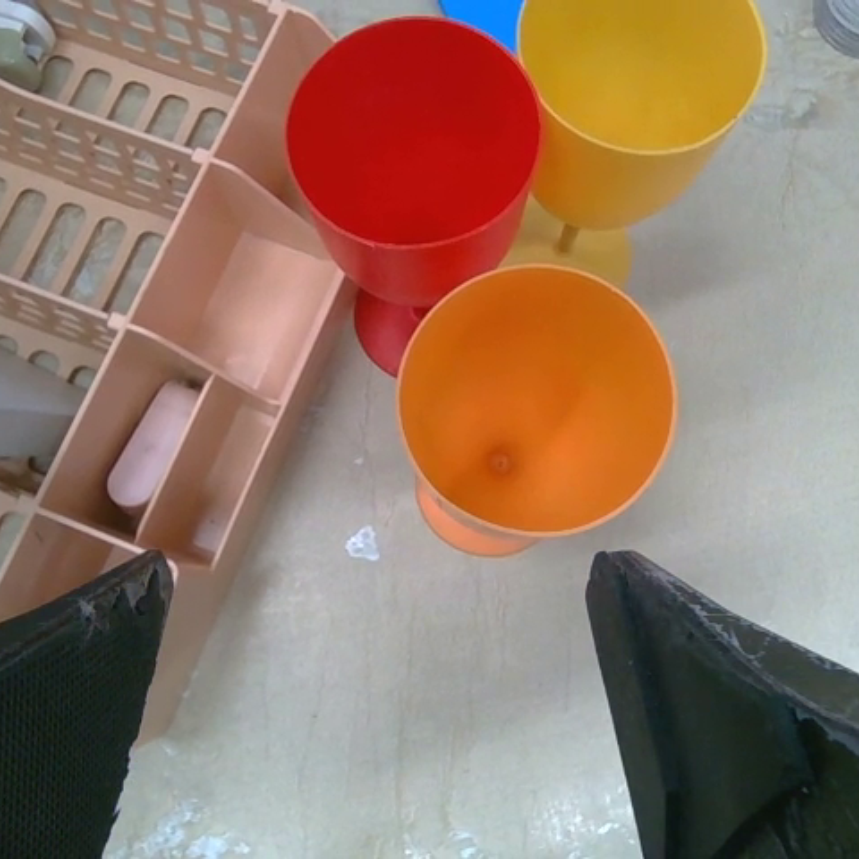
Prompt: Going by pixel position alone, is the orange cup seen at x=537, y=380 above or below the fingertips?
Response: Above.

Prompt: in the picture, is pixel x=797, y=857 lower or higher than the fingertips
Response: Lower.

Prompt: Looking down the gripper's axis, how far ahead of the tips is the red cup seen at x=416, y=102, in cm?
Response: ~18.6 cm.

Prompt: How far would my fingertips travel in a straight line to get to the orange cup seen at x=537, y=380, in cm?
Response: ~16.3 cm.

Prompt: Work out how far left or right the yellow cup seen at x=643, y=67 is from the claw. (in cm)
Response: Right 9.1 cm.

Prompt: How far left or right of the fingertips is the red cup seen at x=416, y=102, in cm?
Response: Right 0.1 cm.

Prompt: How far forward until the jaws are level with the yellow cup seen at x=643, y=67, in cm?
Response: ~23.2 cm.

